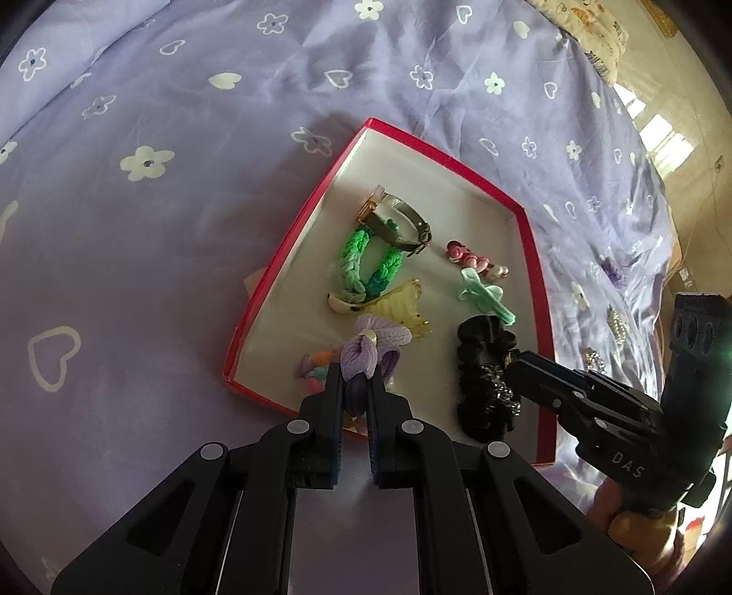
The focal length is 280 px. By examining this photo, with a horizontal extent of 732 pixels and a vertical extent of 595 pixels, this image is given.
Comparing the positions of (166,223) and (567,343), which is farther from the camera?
(567,343)

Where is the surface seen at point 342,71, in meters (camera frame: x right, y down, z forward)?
(-0.014, -0.299, 0.277)

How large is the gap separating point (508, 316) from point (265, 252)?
6.79 inches

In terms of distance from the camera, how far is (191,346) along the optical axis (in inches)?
4.69

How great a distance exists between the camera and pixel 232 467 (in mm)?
65

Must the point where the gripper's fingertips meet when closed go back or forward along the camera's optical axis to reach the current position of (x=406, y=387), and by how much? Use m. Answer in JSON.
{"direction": "forward", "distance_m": 0.024}

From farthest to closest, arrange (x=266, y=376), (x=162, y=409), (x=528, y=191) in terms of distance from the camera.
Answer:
(x=528, y=191), (x=266, y=376), (x=162, y=409)

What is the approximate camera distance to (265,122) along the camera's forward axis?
21.1 cm

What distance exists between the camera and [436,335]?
18.1 cm

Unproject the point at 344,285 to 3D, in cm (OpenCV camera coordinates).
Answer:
(-0.5, -0.9, 16.6)

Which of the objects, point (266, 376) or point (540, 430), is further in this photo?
point (540, 430)

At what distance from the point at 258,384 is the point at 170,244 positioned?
9.5 cm

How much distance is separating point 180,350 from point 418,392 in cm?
13.1

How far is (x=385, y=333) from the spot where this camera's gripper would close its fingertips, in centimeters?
2.5

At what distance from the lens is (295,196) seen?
0.187 m

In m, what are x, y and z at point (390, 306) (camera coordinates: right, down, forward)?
(0.020, 0.003, 0.151)

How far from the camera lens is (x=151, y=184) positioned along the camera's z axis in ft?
0.473

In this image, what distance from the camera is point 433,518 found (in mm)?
45

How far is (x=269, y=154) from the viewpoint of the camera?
0.641 ft

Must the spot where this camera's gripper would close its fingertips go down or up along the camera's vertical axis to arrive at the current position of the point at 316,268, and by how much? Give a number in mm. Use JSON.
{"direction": "up", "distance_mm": 55}

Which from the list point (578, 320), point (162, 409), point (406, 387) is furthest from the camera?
point (578, 320)

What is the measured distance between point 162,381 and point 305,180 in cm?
16.6

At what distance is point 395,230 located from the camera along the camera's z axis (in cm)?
20.0

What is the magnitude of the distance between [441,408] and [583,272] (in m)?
0.367

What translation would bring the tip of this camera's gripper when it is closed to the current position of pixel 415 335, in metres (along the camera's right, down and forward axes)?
(0.036, -0.015, 0.030)

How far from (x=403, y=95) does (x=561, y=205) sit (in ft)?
1.149

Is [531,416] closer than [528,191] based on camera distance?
Yes
